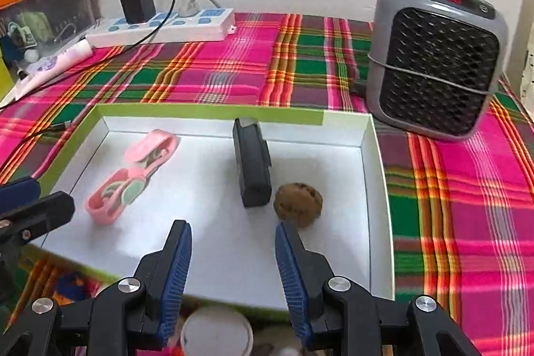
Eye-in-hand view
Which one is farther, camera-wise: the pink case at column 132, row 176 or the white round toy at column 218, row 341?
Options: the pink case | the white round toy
the pink case
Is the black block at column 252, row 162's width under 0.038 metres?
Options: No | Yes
Yes
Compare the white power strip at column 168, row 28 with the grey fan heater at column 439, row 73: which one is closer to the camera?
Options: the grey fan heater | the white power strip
the grey fan heater
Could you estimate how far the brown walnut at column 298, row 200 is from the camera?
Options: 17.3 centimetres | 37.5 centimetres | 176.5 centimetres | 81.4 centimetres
17.3 centimetres
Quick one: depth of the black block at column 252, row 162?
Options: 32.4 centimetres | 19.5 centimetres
19.5 centimetres
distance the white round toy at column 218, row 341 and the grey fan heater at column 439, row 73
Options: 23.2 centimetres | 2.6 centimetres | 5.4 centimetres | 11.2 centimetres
23.2 centimetres
